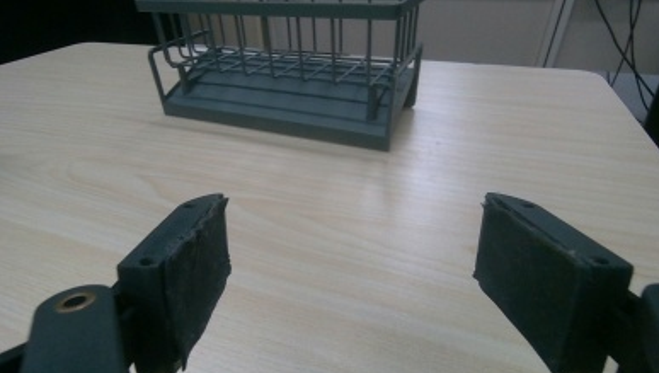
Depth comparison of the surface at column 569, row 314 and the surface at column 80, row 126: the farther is the surface at column 80, row 126.
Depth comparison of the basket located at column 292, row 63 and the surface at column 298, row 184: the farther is the basket located at column 292, row 63.
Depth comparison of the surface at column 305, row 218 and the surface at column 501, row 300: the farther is the surface at column 305, row 218.
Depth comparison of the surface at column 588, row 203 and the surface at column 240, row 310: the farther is the surface at column 588, row 203.
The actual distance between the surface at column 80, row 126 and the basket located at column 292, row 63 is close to 0.212 metres.
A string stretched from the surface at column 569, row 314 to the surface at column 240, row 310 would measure 0.141 metres.
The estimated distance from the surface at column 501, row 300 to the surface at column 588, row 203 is 0.190 metres.
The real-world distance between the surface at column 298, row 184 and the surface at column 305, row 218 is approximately 0.037 metres.
